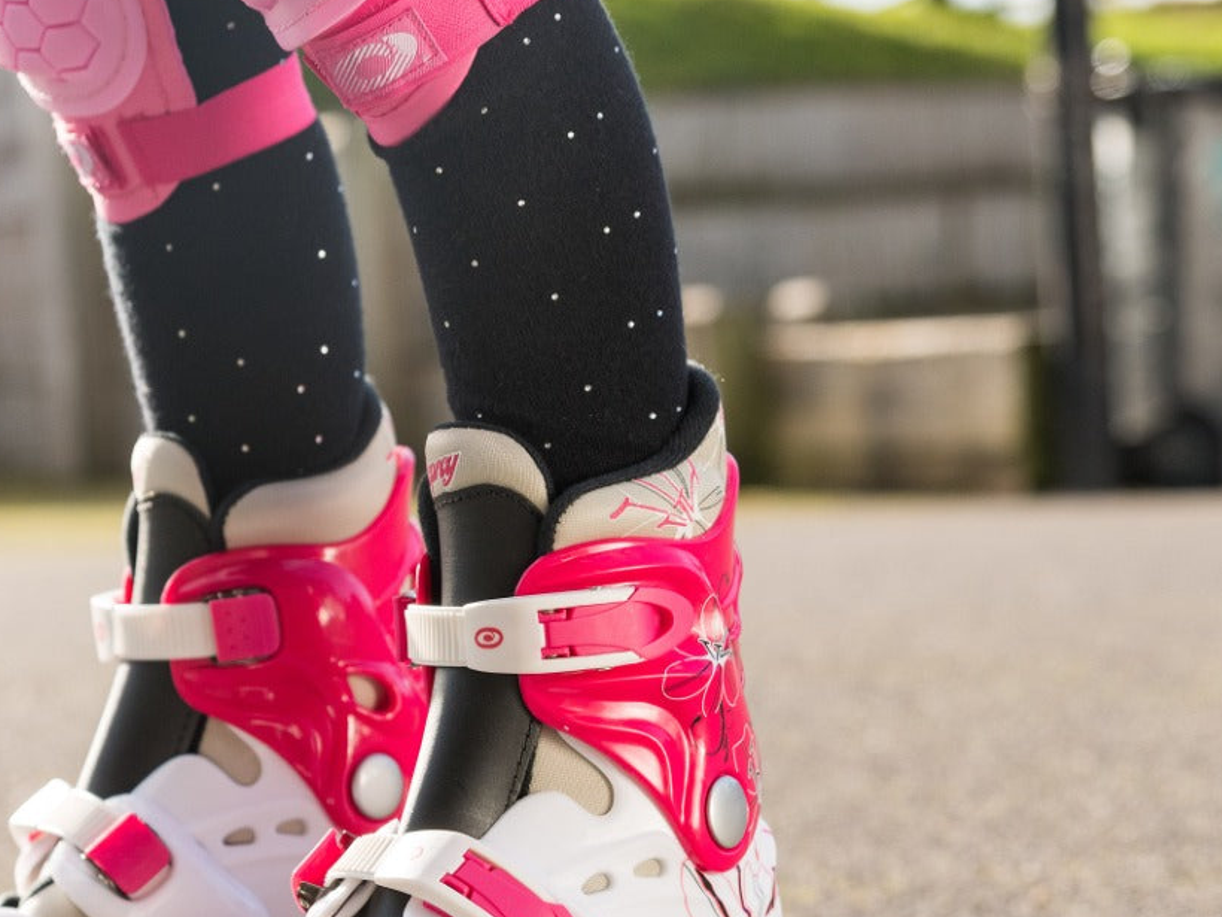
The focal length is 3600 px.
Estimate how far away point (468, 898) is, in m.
1.09
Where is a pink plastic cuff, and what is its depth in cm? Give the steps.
Location: (663, 679)
Edge pixels: (628, 539), (710, 868)
Span in the image = √((710 − 628)² + (868 − 539)²) = 339 px
Real span ≈ 10.7 cm
Depth = focal length × real span / span in the image = 3600 × 10.7 / 339 = 113.6 cm
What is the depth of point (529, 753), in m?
1.12
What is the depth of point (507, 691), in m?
1.12
